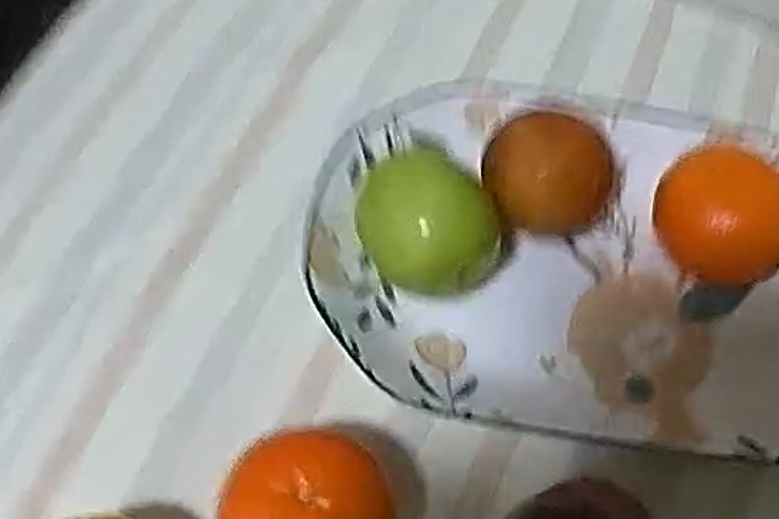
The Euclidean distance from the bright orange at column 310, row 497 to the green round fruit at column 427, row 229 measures 10.9 centimetres.
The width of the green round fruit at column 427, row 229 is 5.2 centimetres.
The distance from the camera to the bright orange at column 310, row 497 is 28.8 centimetres.
